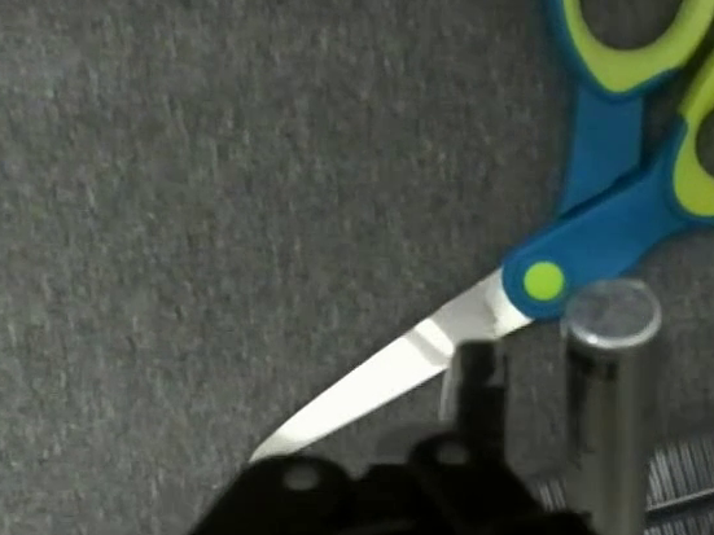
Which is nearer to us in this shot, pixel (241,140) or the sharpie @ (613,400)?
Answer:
The sharpie @ (613,400).
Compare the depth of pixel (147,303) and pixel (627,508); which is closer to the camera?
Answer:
Pixel (627,508).
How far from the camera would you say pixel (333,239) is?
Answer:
25.1 cm.
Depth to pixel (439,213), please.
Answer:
24.6 cm.
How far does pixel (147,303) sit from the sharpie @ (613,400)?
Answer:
15.0 cm.
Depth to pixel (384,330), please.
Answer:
25.5 cm.
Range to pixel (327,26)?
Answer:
24.0 cm.
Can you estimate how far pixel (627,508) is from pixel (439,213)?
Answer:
10.3 cm.
